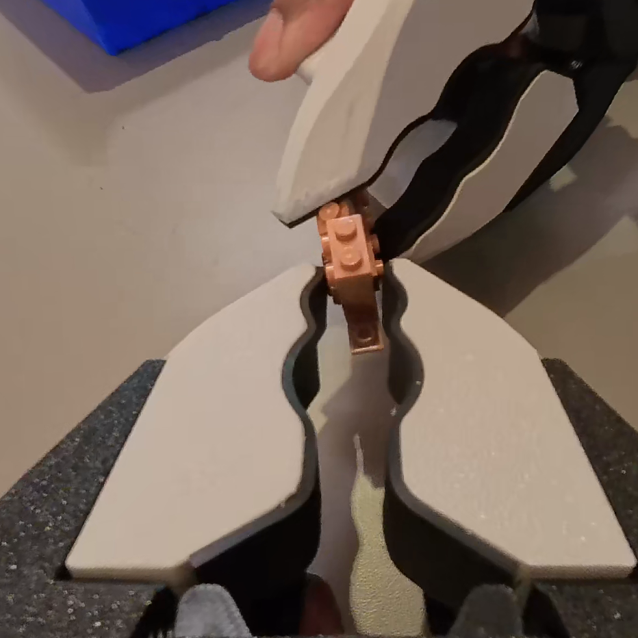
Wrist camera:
> Need depth of the small brown lego assembly located at (348,252) from the camera.
~0.116 meters
> Can you tell how far the spot at (308,237) is from the camera?
~0.224 meters
> How much further from the lens than the spot at (250,419) is the spot at (429,142)?
~0.114 meters
> From this vantage point, how far off is the spot at (580,446)?
~0.076 meters
> please estimate depth for the spot at (173,539)
~0.068 meters
